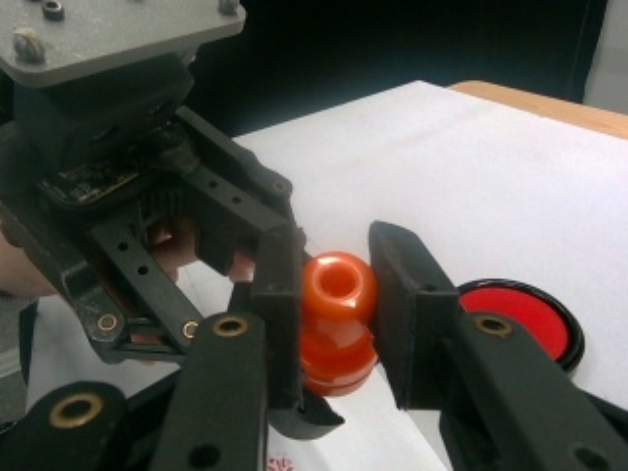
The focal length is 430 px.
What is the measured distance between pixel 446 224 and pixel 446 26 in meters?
0.762

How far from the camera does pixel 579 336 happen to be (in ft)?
0.680

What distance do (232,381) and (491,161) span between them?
1.248 ft

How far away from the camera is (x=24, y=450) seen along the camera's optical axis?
46mm

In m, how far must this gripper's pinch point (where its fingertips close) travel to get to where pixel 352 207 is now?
0.243

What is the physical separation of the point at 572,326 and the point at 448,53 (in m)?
0.861

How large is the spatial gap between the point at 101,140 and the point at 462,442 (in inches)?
4.35

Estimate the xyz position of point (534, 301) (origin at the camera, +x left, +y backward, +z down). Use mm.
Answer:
(-117, -230, 35)

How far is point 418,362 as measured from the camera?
0.073 meters

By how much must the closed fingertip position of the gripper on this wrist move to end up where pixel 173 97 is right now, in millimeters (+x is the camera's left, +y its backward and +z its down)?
(45, -8, -46)

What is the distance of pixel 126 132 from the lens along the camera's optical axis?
0.399 ft

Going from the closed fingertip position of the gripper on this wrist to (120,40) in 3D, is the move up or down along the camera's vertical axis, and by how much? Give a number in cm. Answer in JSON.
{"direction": "up", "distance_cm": 5.0}

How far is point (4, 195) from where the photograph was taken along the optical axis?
0.117 meters

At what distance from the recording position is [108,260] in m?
0.120

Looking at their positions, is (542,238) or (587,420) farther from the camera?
(542,238)

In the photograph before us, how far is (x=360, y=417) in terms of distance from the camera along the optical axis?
0.658 ft

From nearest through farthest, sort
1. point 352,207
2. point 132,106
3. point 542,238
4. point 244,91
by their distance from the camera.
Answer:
point 132,106 → point 542,238 → point 352,207 → point 244,91

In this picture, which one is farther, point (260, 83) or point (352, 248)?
point (260, 83)

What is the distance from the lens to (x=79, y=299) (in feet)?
0.370

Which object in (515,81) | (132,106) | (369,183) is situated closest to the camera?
(132,106)

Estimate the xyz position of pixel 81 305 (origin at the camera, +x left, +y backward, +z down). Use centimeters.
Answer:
(6.3, -11.2, 1.9)

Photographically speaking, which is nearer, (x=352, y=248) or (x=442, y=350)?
(x=442, y=350)

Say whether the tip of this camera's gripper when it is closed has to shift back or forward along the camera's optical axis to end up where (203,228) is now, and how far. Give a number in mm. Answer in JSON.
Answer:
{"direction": "forward", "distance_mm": 48}

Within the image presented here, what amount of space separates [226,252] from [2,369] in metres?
1.335

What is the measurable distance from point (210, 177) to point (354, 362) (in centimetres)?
8.4

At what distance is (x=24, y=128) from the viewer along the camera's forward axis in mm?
114

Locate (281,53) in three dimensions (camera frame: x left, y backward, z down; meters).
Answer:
(0.053, -0.689, -0.295)
